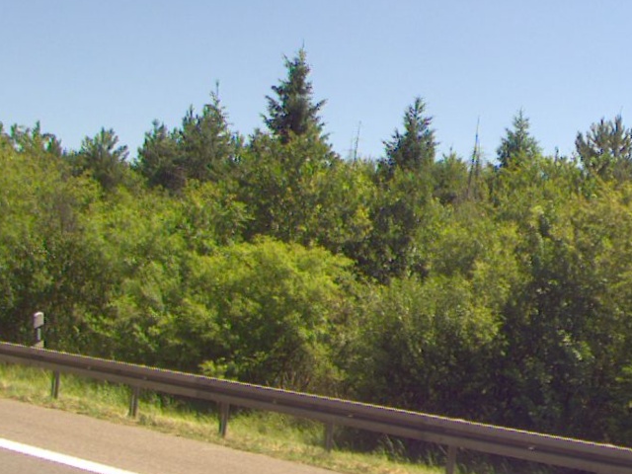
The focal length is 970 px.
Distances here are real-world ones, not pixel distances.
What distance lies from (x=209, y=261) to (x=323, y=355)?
4399 mm

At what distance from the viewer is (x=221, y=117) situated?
7078 centimetres

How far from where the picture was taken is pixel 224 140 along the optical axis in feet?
227

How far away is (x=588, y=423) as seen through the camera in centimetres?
1375

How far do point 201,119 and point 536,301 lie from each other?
176 feet

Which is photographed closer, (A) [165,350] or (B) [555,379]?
(B) [555,379]

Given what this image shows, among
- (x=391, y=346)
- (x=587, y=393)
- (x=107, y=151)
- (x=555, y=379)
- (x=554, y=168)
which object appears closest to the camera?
(x=587, y=393)

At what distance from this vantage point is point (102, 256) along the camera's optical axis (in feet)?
77.8

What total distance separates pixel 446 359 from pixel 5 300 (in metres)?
12.3

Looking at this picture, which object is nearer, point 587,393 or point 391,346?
point 587,393

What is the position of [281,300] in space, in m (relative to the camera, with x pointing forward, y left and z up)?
(19.23, 0.62, -1.20)

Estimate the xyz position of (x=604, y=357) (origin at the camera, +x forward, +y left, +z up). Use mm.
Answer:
(14771, -4524, -1790)

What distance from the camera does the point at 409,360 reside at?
1534 cm

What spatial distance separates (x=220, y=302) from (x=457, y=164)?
41710 millimetres

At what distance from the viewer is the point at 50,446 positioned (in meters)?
11.4

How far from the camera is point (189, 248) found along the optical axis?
23.3m

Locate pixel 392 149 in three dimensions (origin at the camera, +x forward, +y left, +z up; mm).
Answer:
(59335, -4684, 4968)

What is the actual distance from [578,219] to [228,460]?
7.19 metres

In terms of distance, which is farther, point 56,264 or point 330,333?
point 56,264

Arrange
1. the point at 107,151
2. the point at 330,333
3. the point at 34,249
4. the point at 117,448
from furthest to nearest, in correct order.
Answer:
the point at 107,151 > the point at 34,249 > the point at 330,333 > the point at 117,448

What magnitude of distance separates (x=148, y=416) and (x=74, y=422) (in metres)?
3.36

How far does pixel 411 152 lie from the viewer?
2279 inches

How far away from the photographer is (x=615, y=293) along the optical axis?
14132mm
